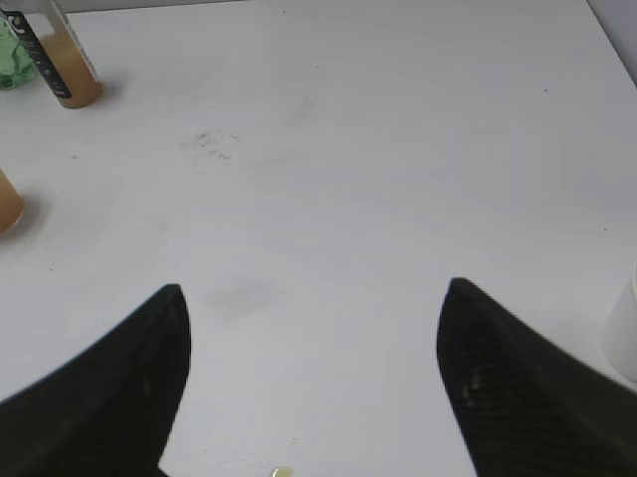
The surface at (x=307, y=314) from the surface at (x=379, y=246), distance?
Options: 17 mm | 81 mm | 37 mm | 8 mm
81 mm

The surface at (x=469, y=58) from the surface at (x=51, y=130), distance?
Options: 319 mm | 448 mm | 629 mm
448 mm

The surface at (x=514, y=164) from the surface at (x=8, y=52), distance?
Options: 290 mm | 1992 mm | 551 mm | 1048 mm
551 mm

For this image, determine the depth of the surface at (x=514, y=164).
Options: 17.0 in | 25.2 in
17.0 in

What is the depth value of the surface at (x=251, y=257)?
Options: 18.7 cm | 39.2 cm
39.2 cm

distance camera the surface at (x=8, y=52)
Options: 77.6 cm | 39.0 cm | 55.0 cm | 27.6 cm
55.0 cm

